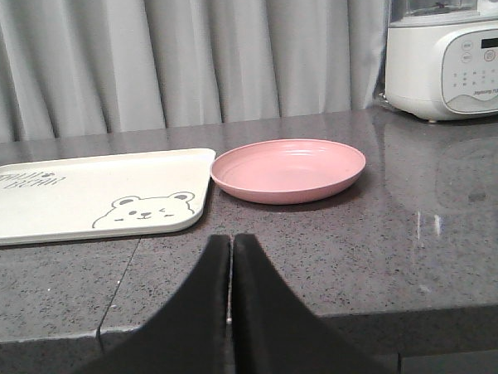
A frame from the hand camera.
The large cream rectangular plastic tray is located 44.0 centimeters from the end effector's fingertips.
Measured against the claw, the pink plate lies right.
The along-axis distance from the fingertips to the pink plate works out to 41.8 centimeters.
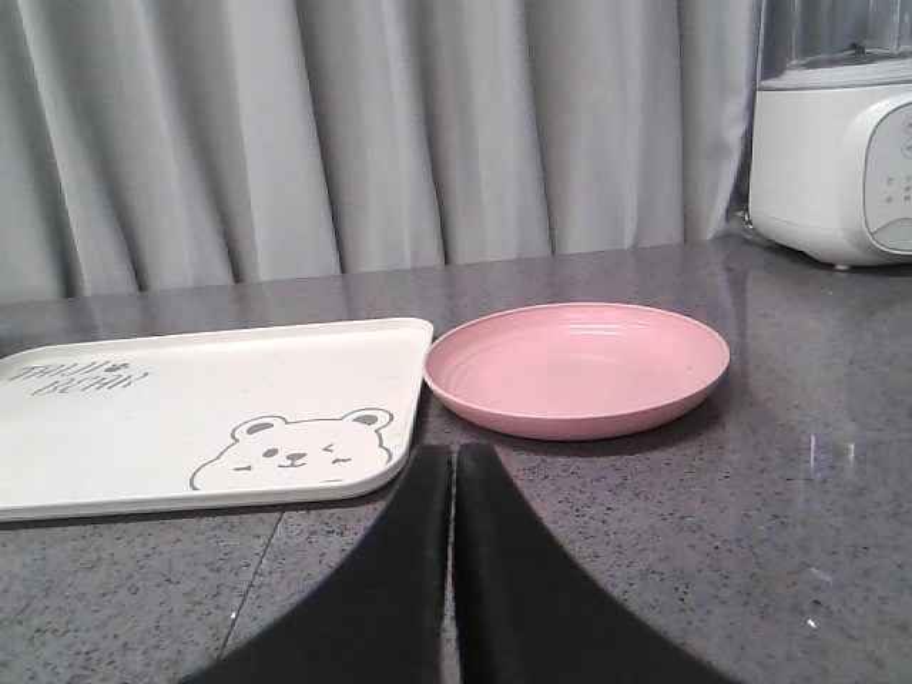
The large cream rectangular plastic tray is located 37.4 centimeters from the end effector's fingertips.
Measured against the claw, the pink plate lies right.
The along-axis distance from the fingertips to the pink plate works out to 34.5 centimeters.
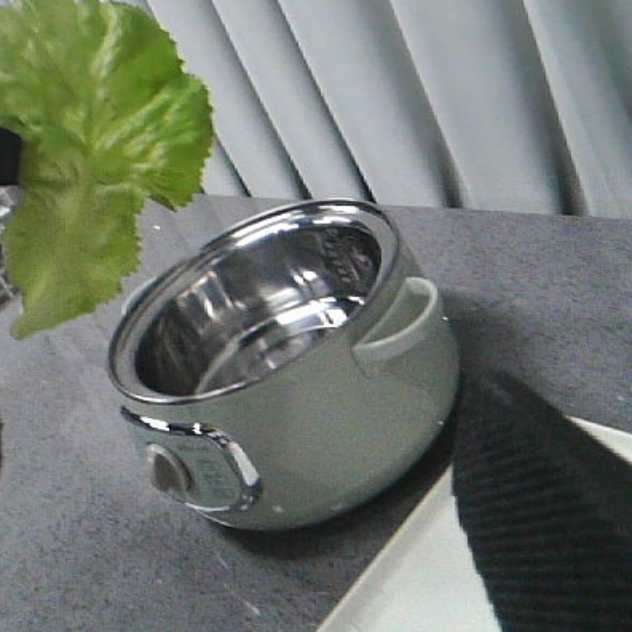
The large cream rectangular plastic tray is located 40.4 centimeters from the end effector's fingertips.
